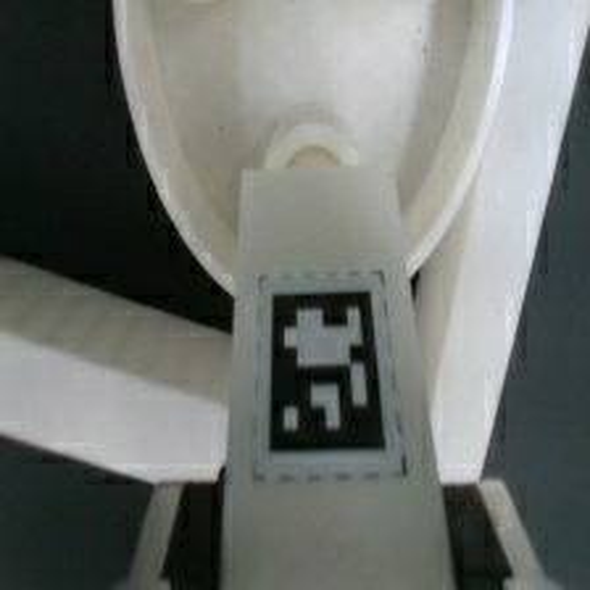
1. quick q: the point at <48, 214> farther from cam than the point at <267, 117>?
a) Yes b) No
a
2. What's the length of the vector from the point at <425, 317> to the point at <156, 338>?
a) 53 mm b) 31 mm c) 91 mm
c
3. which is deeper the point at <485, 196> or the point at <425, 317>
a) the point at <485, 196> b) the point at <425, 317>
b
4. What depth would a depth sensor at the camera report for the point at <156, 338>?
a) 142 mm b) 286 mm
a
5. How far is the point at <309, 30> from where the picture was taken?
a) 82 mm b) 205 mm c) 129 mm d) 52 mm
c
